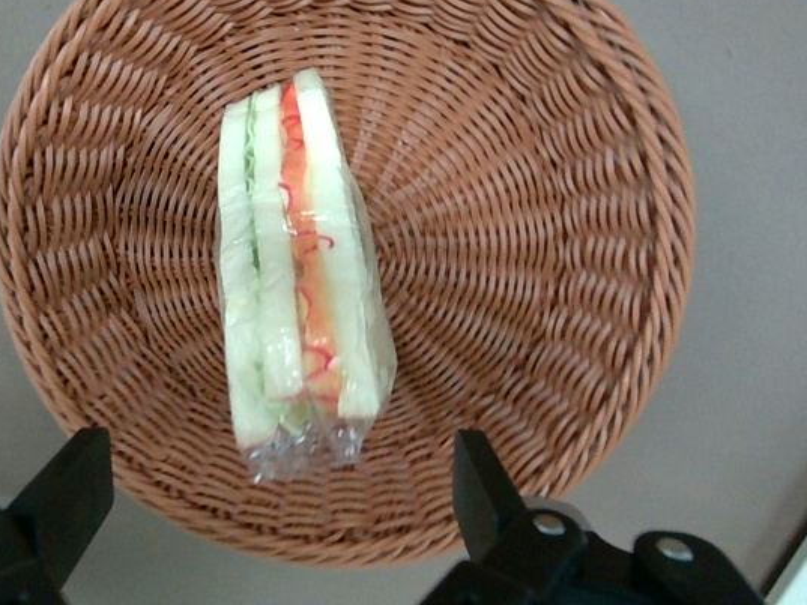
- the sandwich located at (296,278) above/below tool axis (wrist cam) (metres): 0.04 up
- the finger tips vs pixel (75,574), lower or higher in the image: higher
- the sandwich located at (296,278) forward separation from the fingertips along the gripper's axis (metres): 0.04
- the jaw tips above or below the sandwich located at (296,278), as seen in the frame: below
